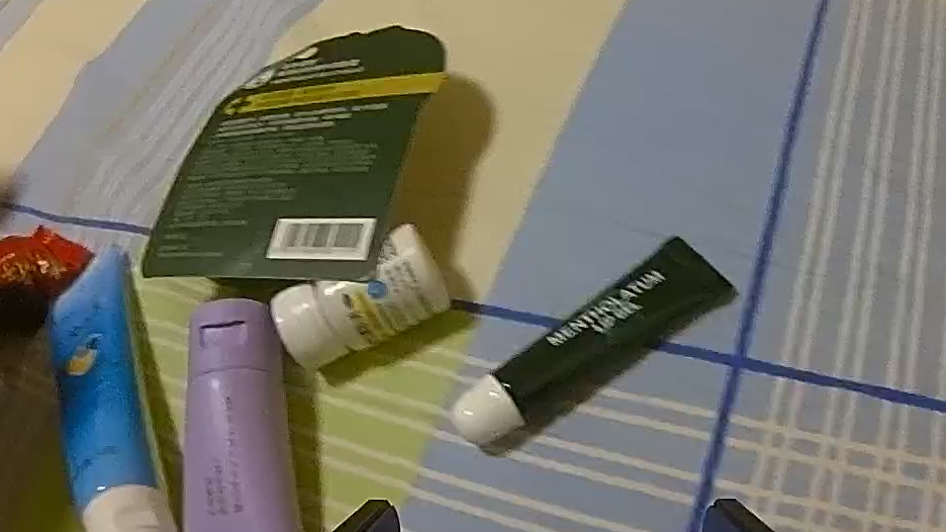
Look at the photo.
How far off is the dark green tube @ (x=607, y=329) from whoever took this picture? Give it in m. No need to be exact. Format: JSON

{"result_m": 0.21}

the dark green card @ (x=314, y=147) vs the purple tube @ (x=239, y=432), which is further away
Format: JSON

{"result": "dark green card"}

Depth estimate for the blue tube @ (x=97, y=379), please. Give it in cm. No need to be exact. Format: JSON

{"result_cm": 22}

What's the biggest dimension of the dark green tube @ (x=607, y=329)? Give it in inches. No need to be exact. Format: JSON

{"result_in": 3}

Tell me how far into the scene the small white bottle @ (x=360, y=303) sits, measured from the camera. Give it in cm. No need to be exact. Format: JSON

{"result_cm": 21}

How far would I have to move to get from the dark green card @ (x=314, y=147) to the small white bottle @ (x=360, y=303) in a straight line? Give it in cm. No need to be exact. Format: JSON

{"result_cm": 6}

